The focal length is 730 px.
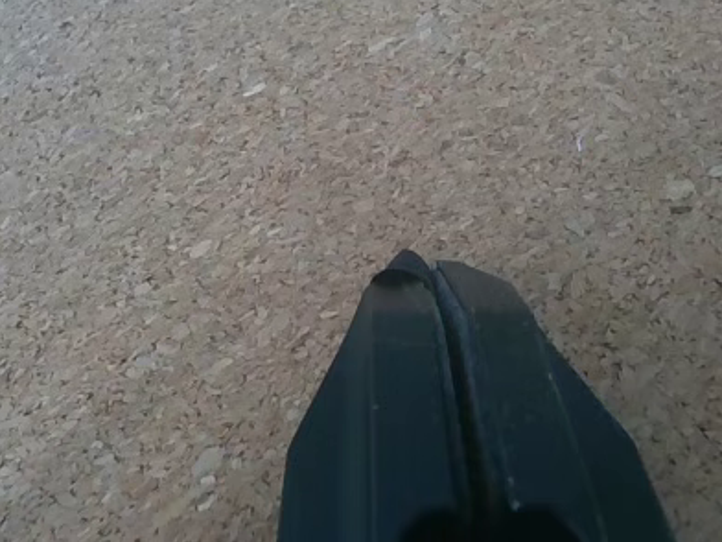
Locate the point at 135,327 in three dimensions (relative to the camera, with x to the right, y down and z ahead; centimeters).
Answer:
(-3.5, 0.9, 11.3)

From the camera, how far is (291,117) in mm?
129

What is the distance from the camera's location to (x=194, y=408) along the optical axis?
4.09 inches

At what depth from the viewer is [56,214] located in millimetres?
129

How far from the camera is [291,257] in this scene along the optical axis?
0.114 metres

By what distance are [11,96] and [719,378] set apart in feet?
0.461

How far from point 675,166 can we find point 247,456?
0.075m

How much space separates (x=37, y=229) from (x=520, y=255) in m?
0.083

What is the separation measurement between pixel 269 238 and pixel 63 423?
0.041 m

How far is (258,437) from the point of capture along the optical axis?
100 millimetres

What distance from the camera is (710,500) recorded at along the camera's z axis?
0.084m

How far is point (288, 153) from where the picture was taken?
12.5 centimetres

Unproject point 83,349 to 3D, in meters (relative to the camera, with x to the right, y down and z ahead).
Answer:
(-0.043, 0.012, 0.113)

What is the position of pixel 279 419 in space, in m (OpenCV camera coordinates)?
(-0.011, 0.020, 0.100)

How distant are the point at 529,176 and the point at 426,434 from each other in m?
0.058

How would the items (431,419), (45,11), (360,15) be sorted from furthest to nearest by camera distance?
(45,11) > (360,15) > (431,419)

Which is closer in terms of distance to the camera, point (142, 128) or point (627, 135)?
point (627, 135)

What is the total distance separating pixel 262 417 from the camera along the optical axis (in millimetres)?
101

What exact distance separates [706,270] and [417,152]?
0.047 m

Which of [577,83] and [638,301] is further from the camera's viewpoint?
[577,83]

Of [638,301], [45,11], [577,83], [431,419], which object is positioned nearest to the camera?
[431,419]

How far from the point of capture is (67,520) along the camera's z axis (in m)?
0.100
